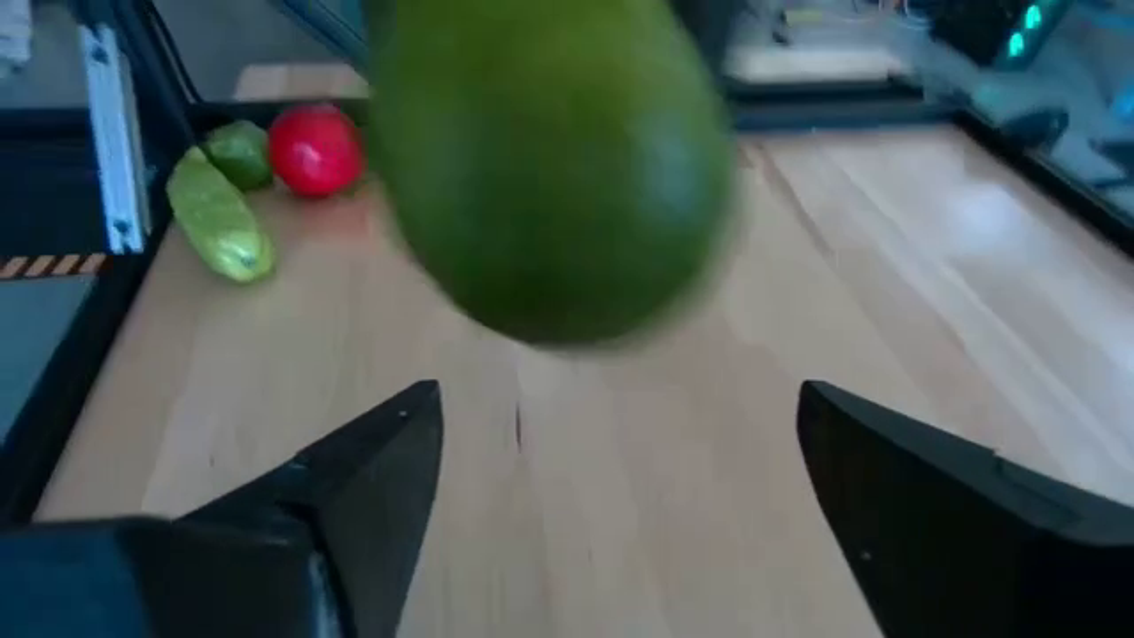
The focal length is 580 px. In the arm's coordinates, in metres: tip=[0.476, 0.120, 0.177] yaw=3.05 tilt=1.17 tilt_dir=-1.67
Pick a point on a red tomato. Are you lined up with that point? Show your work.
Red tomato: pixel (316, 160)
Spot straight below the gripper: below the picture
Offset right in the picture ≈ -0.194 m
Offset up in the picture ≈ 0.323 m
Picture right, in the arm's axes = (cos(yaw), sin(yaw)) = (cos(3.05), sin(3.05)) = (-0.996, 0.091)
Picture up, in the arm's axes = (-sin(yaw), cos(yaw)) = (-0.091, -0.996)
Move = offset right × picture right + offset up × picture up = -0.194 × (-0.996, 0.091) + 0.323 × (-0.091, -0.996) = (0.164, -0.339) m
Target = tip + move = (0.476, 0.120) + (0.164, -0.339) = (0.640, -0.219) m
Distance to move = √(0.164² + (-0.339)²) = 0.377 m
Lined up (within 0.02 m)? 0.377 ≥ 0.02, so no
